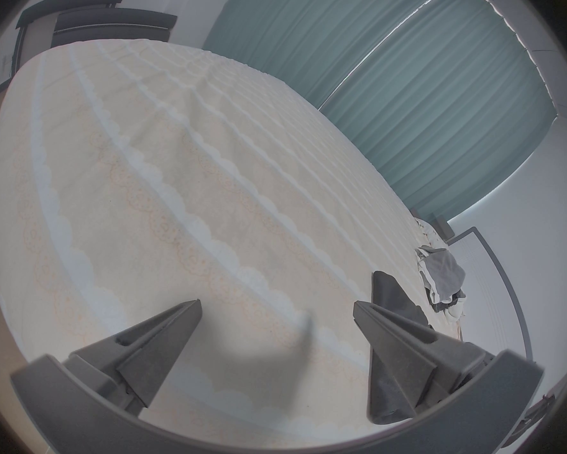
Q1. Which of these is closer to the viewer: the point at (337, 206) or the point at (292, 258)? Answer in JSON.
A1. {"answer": "point at (292, 258)"}

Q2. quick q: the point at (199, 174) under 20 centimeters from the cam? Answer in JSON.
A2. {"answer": true}

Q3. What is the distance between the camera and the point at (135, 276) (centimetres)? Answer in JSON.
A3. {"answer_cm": 7.2}

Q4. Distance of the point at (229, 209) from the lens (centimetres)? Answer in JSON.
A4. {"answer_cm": 14.0}

